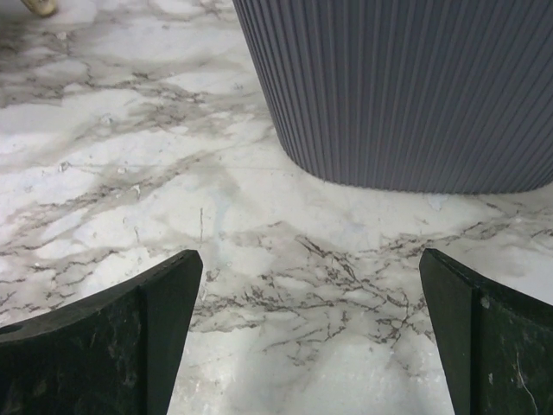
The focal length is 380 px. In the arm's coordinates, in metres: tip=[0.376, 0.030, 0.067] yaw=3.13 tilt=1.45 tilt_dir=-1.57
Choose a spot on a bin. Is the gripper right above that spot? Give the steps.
Bin: at (474, 86)
Where the gripper would land: (317, 303)
Offset right in the picture ≈ 0.067 m
Offset up in the picture ≈ 0.054 m
Picture right, in the arm's axes = (cos(yaw), sin(yaw)) = (cos(3.13), sin(3.13)) = (-1.000, 0.012)
Picture up, in the arm's axes = (-sin(yaw), cos(yaw)) = (-0.012, -1.000)
Move = offset right * picture right + offset up * picture up = 0.067 * (-1.000, 0.012) + 0.054 * (-0.012, -1.000) = (-0.068, -0.053) m
Goal = tip + move = (0.376, 0.030) + (-0.068, -0.053) = (0.308, -0.023) m
Length of the move = sqrt((-0.068)^2 + (-0.053)^2) = 0.086 m
Lined up (within 0.02 m)? 0.086 >= 0.02, so no
